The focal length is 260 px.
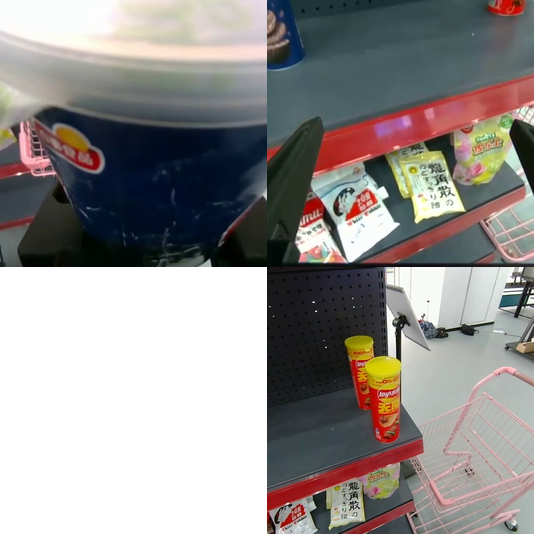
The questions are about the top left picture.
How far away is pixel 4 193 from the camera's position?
1079 millimetres

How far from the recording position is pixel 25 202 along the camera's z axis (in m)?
1.07

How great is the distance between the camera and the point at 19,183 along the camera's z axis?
109.7 cm

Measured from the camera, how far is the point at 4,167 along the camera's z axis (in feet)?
2.44

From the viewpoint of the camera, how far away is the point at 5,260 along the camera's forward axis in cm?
99.5
